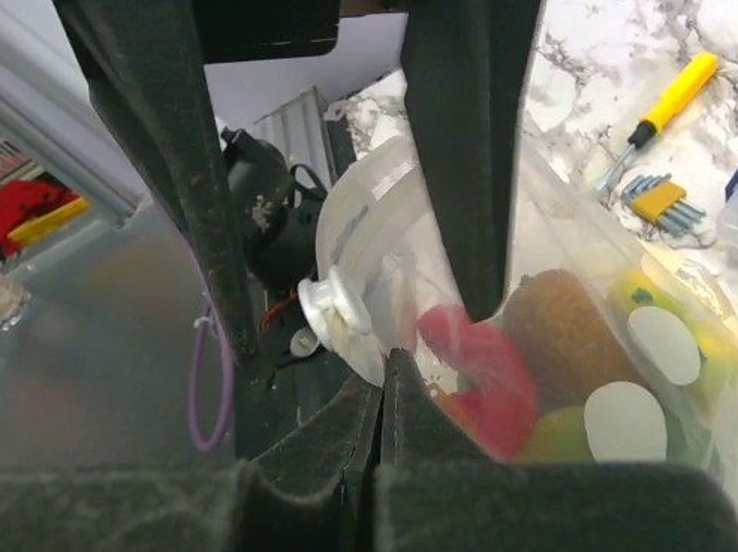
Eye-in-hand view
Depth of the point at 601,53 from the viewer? The point at 601,53 sits about 52.2cm away.
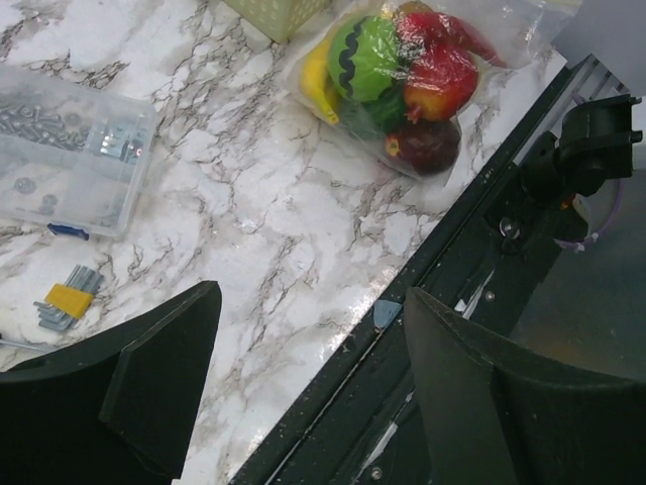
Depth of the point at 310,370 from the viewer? The point at 310,370 sits about 39.4cm away.
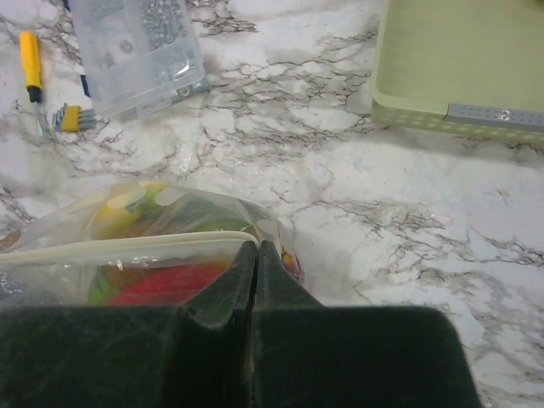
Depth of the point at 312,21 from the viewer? The point at 312,21 sits about 38.6cm away.
